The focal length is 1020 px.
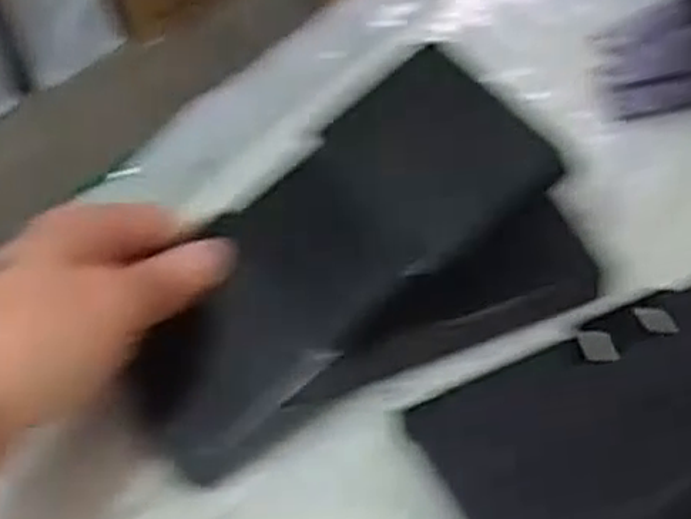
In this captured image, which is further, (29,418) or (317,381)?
(317,381)

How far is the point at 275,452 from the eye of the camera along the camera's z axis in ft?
1.154

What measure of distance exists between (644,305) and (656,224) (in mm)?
60

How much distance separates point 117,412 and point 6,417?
0.074 metres

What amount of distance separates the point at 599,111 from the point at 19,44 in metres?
1.365

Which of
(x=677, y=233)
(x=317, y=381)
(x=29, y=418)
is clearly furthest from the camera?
(x=677, y=233)

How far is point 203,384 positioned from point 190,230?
2.12 inches

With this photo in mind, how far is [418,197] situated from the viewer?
34.4 cm

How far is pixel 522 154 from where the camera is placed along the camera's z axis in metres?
0.332

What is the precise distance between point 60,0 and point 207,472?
142.0cm

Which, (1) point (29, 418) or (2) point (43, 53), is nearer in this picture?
(1) point (29, 418)

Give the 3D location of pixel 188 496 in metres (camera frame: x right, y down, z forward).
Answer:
(-0.053, 0.081, 0.350)

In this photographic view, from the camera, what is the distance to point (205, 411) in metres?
0.356

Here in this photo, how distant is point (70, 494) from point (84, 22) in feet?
4.656

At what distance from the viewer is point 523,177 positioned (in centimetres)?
33.3

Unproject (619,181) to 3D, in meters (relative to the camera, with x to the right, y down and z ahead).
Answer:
(0.114, -0.032, 0.419)

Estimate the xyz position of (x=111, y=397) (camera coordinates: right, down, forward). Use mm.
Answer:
(-82, 48, 360)

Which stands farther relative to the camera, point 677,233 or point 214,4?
point 214,4

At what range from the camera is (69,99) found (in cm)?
170.9

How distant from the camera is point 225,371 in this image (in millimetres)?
358

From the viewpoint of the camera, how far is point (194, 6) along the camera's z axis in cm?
171.4

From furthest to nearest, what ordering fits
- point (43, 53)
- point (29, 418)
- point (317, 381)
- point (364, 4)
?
point (43, 53)
point (364, 4)
point (317, 381)
point (29, 418)

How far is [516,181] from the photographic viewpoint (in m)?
0.333
